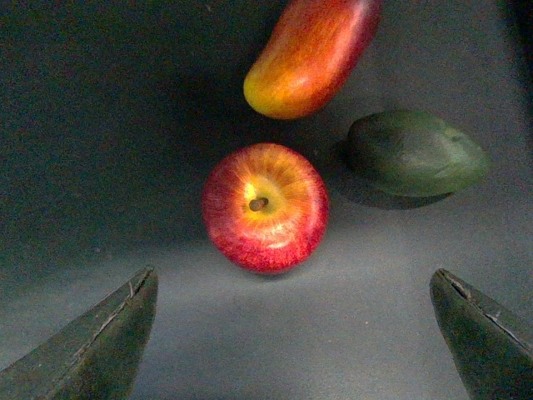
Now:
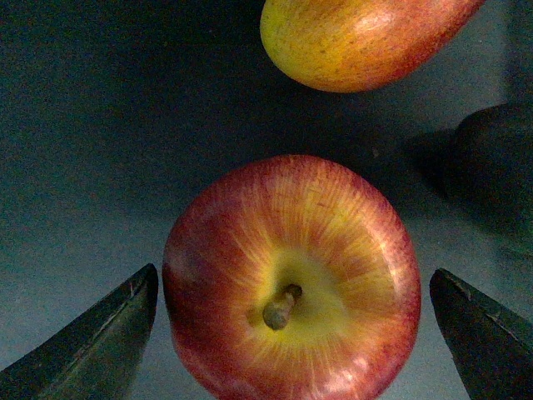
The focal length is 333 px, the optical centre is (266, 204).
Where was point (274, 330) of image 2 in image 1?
[254, 211]
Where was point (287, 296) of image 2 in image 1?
[261, 200]
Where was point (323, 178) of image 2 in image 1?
[272, 148]
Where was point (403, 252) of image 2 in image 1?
[311, 175]
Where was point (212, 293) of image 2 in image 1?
[226, 197]
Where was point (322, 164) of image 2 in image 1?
[273, 144]
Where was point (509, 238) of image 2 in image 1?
[381, 181]
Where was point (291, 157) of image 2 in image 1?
[259, 142]
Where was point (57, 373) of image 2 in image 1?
on the gripper
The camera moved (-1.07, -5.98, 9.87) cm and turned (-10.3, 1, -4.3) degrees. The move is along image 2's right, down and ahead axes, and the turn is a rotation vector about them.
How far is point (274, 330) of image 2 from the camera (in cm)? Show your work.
In image 1: (254, 211)
Lens distortion: small
With the camera's turn undone = (254, 211) rotated by (10.3, -1, 4.3) degrees = (250, 150)
Parallax in y = 150 − 330 = -180 px
Pixels from centre = 150 − 204 = -54 px
Depth = (focal length × move down − pixels from centre × move ahead) / parallax = (333 × (-5.98) − (-54) × 9.87) / (-180) = (-1991.34 − (-532.98)) / (-180) = -1458.36 / (-180) = 8.1 cm
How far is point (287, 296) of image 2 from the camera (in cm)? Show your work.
In image 1: (261, 200)
Lens distortion: small
With the camera's turn undone = (261, 200) rotated by (10.3, -1, 4.3) degrees = (258, 139)
Parallax in y = 139 − 296 = -157 px
Pixels from centre = 139 − 204 = -65 px
Depth = (focal length × move down − pixels from centre × move ahead) / parallax = (333 × (-5.98) − (-65) × 9.87) / (-157) = (-1991.34 − (-641.55)) / (-157) = -1349.79 / (-157) = 8.6 cm
